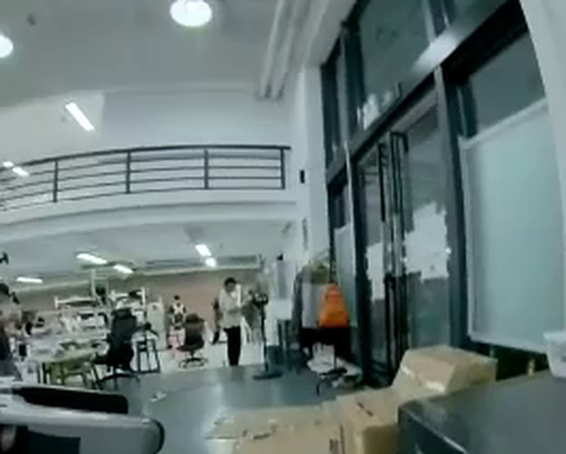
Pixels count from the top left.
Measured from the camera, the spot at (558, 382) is 0.44 m away.
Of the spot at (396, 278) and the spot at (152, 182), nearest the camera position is the spot at (396, 278).
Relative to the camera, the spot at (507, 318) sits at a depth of 1.40 m.
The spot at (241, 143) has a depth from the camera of 5.21 m.
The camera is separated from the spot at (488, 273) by 1.58 m.
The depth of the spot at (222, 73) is 5.03 m.
